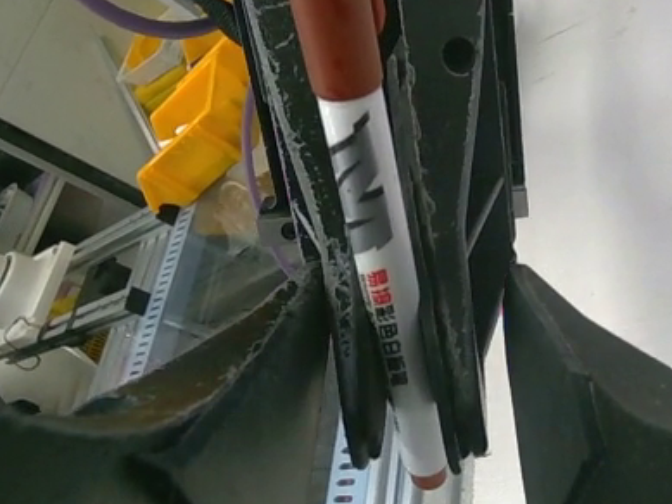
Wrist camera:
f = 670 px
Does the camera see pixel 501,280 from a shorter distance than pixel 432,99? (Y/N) N
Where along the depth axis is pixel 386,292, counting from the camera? 120 millimetres
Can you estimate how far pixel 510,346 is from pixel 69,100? 2898 millimetres
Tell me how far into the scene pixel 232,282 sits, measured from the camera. 747 millimetres
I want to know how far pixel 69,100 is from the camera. 2755 millimetres
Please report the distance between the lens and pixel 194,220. 874 millimetres
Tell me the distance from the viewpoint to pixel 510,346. 137 millimetres
